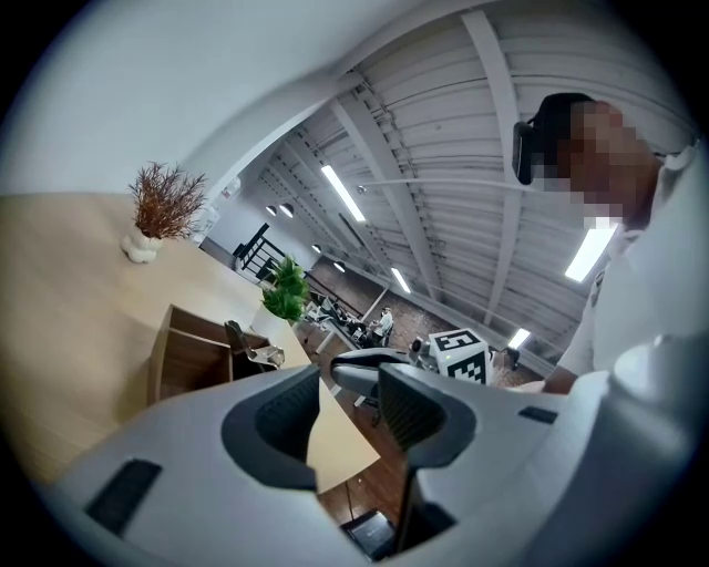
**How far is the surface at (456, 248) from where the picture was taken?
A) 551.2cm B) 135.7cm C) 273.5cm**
C

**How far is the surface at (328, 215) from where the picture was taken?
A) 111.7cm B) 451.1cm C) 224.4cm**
B

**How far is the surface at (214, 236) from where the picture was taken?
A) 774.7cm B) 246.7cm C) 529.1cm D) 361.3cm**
D

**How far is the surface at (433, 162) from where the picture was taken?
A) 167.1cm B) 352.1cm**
A

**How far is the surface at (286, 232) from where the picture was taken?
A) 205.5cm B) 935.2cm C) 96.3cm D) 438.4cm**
D

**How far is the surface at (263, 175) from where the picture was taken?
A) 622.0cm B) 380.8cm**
B

